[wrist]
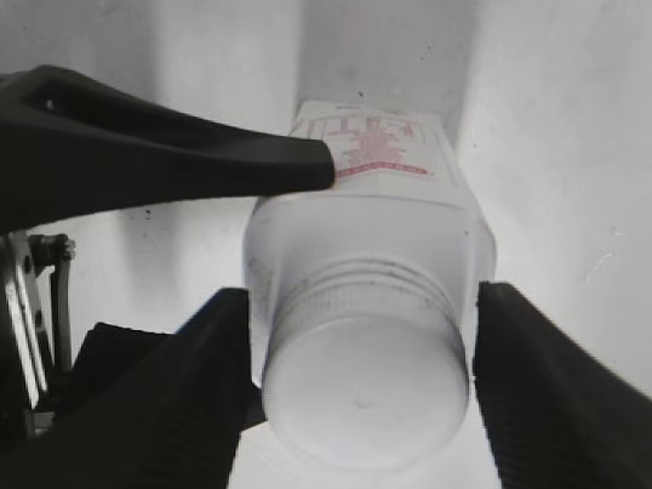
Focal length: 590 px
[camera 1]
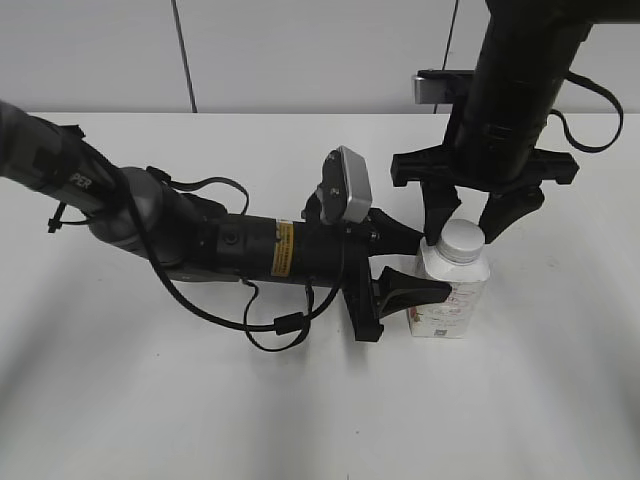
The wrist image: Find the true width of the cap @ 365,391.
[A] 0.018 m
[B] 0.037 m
[B]
